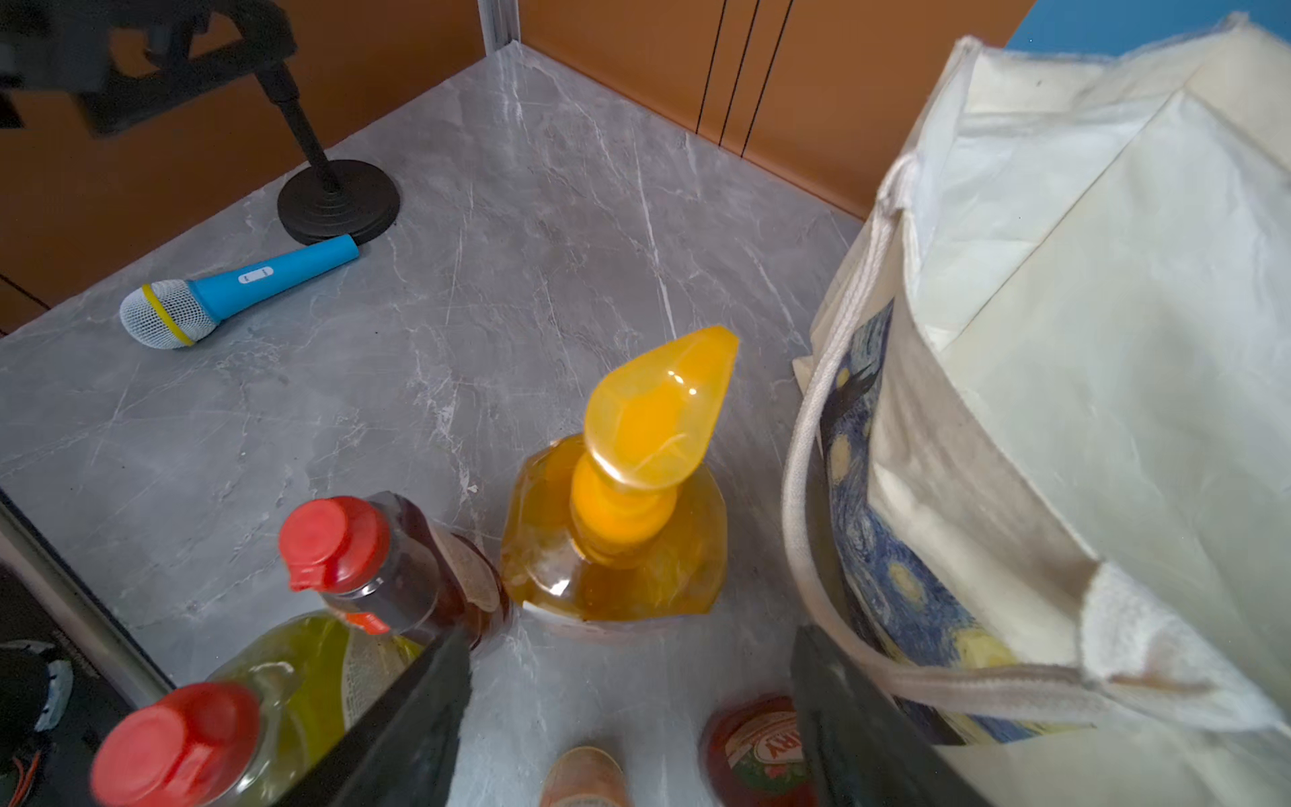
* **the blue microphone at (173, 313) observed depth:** 36.4 cm.
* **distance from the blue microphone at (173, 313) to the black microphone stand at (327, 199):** 17.2 cm.
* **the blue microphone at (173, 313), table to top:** 5.1 cm.
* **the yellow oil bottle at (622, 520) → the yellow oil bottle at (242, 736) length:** 12.9 cm.
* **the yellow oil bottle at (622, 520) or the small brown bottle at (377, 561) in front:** The yellow oil bottle.
